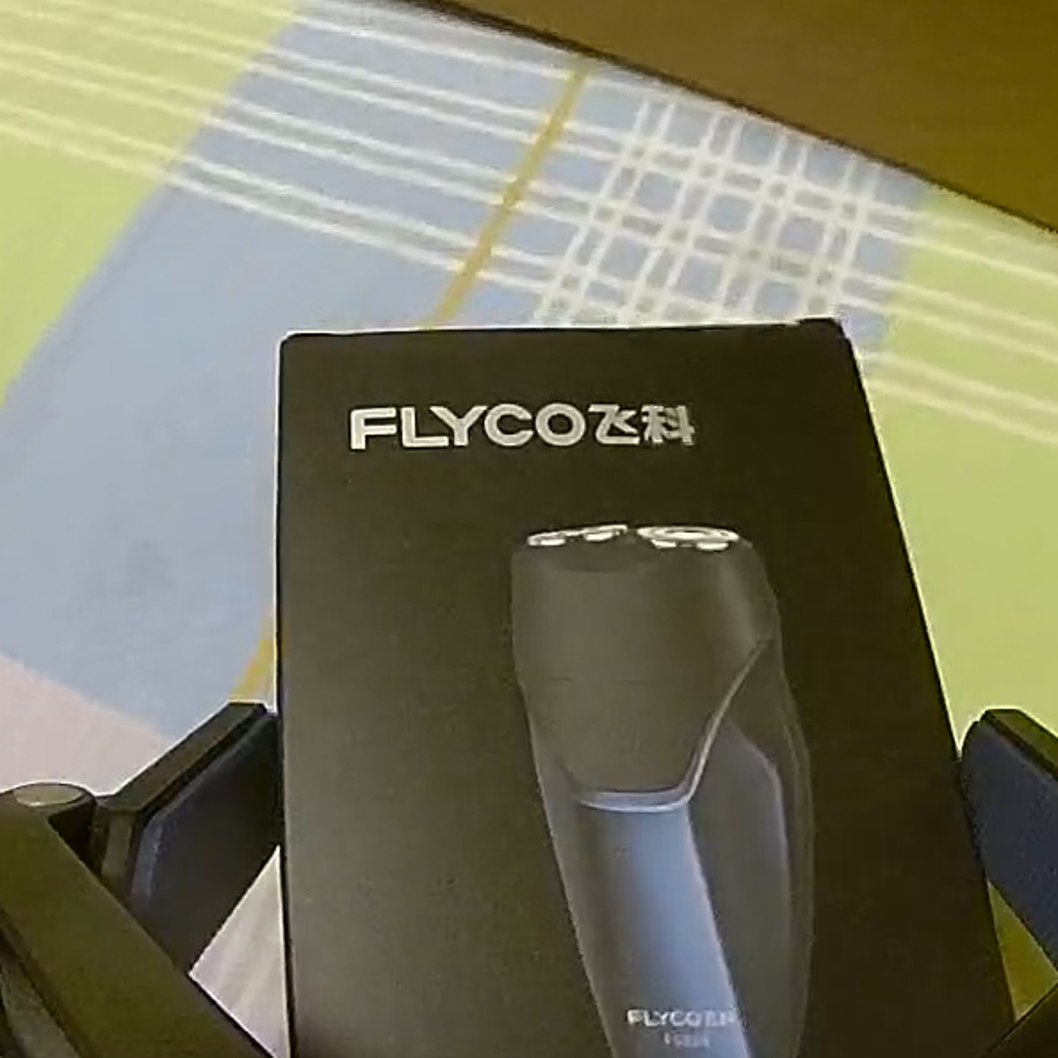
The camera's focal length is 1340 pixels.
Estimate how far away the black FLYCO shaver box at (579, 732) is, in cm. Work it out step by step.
True size: about 6.6 cm
Edge pixels: (283, 741), (945, 723)
Size in the image = sqrt((945 - 283)^2 + (741 - 723)^2) = 662 px
Distance = focal length * true size / size in the image = 1340 * 6.6 / 662 = 13.4 cm
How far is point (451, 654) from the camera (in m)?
0.131
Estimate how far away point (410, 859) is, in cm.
11.9
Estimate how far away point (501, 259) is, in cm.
24.7
